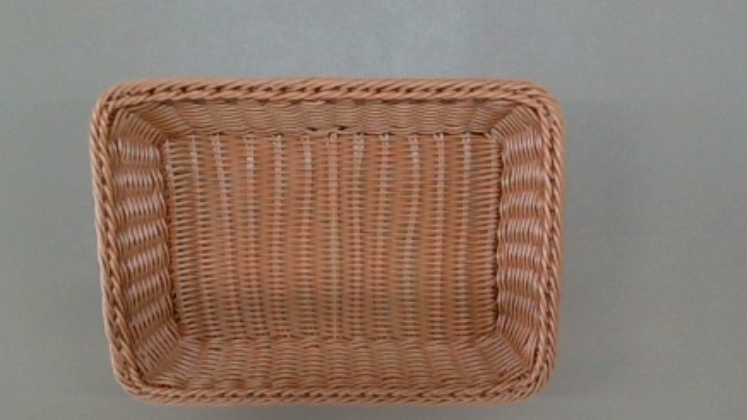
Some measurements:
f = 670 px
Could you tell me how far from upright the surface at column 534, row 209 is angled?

~20°.

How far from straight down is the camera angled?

~5°.

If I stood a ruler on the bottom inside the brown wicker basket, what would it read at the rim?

~2.3 inches.

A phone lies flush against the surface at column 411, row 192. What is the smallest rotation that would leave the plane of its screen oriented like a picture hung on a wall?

~89°.

